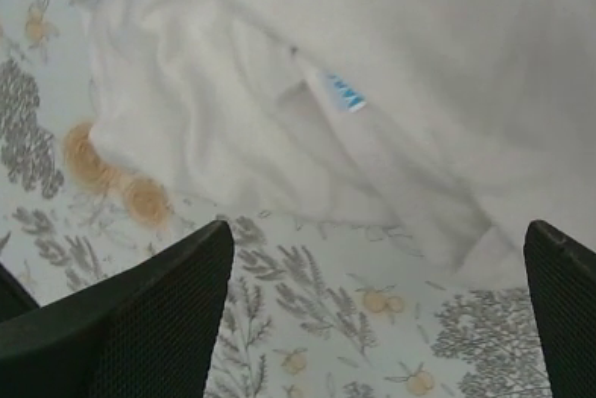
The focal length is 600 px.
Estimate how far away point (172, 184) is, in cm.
32.1
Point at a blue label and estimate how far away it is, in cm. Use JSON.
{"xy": [349, 99], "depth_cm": 27.9}
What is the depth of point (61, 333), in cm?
7.9
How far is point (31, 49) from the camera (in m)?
0.334
